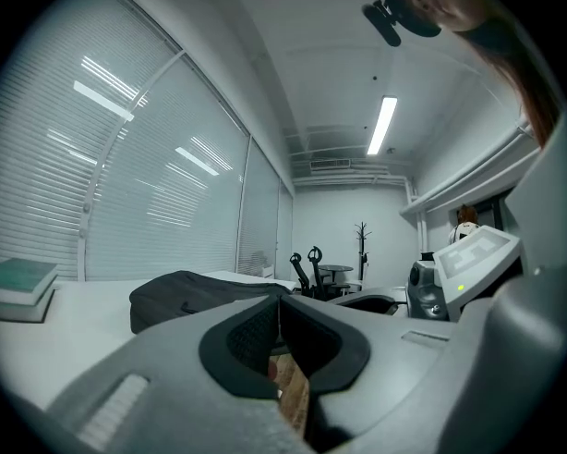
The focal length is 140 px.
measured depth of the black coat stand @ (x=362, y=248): 293 cm.
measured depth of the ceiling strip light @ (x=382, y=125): 156 cm.
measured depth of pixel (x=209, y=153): 91 cm.
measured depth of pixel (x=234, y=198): 123 cm.
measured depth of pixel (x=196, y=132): 77 cm.
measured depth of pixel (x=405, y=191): 293 cm.
